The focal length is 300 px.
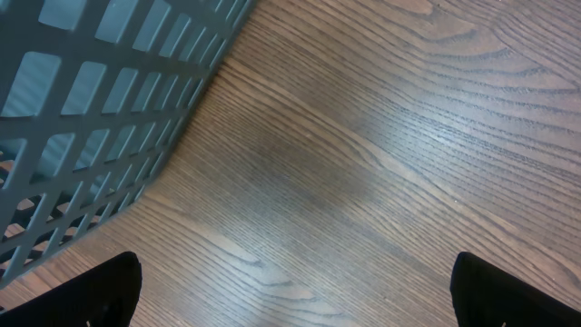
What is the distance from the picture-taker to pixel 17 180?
13.7 centimetres

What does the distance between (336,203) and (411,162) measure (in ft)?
0.26

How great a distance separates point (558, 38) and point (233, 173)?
0.30 m

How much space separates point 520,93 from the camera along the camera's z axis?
0.799ft

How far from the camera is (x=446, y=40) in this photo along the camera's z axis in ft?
0.81

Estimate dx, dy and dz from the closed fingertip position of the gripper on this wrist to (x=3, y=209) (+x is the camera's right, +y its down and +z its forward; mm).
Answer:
(-137, -12, 44)

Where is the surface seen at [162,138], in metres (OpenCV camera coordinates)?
(-0.117, -0.023, 0.267)

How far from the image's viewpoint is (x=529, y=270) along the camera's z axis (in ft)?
0.87

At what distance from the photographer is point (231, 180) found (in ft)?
0.98

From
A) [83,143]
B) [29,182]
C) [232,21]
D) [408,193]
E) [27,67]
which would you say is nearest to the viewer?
[29,182]

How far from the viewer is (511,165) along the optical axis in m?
0.25

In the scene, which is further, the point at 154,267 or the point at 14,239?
the point at 154,267

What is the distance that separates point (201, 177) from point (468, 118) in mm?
257

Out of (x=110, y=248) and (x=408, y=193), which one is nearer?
(x=408, y=193)

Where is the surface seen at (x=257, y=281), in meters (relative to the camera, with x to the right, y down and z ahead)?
(-0.037, 0.124, 0.313)

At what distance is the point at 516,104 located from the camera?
0.804ft

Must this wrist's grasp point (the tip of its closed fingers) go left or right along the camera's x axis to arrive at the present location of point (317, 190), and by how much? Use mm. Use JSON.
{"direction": "right", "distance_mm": 25}

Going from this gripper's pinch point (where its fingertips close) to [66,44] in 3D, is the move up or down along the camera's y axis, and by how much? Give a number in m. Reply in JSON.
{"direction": "up", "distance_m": 0.083}

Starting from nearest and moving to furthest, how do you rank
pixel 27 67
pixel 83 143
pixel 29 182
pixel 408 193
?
pixel 29 182, pixel 83 143, pixel 408 193, pixel 27 67

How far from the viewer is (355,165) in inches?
10.86

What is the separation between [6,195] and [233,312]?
25.0 centimetres

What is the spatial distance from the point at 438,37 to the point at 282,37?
0.439ft

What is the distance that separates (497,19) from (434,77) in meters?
0.06

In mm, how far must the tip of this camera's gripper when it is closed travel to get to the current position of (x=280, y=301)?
244

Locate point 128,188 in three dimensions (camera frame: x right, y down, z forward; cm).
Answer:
(-14.6, 2.1, 26.2)

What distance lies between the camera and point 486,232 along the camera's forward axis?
10.45 inches

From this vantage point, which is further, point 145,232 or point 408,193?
point 145,232
